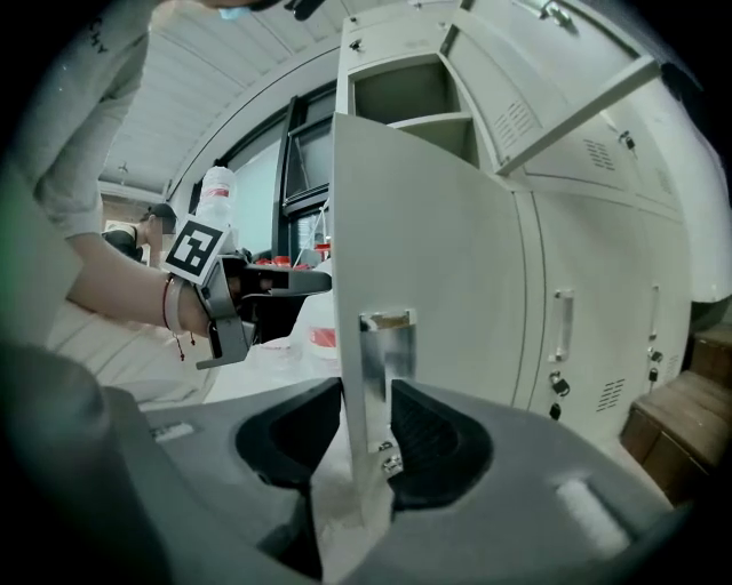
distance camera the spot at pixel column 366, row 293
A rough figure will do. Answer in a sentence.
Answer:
I'd estimate 107 mm.
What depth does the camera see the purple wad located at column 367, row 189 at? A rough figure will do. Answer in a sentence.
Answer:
I'd need a view that shows the purple wad, and this one doesn't.
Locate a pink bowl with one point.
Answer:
I can't tell, because I don't see any pink bowl.
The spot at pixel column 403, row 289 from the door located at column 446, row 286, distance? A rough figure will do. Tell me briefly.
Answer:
Straight line: 39 mm.
